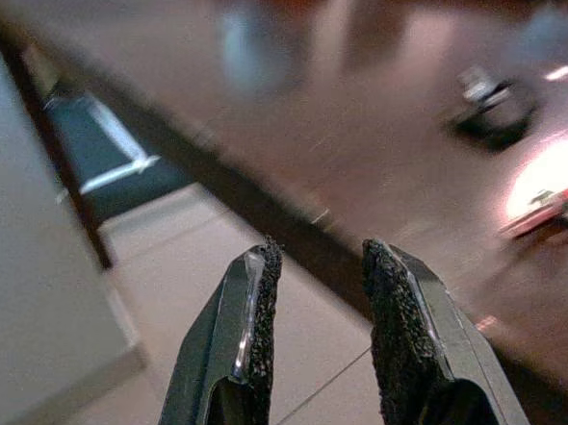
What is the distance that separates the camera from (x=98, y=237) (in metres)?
0.966

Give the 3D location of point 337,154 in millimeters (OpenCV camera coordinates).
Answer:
(26, -28, 186)

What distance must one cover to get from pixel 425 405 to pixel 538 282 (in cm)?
8.4

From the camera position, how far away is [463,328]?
7.5 centimetres

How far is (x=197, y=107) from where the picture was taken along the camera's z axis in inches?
8.55

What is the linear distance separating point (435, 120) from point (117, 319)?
84.8 cm

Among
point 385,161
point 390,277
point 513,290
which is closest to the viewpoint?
point 390,277

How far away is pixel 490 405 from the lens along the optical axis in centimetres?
6.4

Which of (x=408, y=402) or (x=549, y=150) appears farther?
(x=549, y=150)

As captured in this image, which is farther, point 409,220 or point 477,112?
point 477,112

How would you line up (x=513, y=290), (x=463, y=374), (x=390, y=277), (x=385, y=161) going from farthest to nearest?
(x=385, y=161) → (x=513, y=290) → (x=390, y=277) → (x=463, y=374)

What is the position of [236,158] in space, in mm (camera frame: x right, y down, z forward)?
(-22, -25, 180)

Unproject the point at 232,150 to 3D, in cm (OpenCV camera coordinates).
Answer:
(-2.4, -2.9, 18.4)

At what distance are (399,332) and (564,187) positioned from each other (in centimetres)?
13.2

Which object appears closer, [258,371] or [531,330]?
[258,371]

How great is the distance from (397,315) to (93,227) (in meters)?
0.985

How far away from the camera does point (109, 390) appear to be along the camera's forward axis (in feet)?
2.756

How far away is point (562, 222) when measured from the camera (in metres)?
0.152

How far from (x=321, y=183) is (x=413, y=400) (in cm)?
10.7

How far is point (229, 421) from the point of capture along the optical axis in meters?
0.071

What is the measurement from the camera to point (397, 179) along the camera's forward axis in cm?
17.3

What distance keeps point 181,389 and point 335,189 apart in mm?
113

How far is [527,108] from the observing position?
0.214 metres
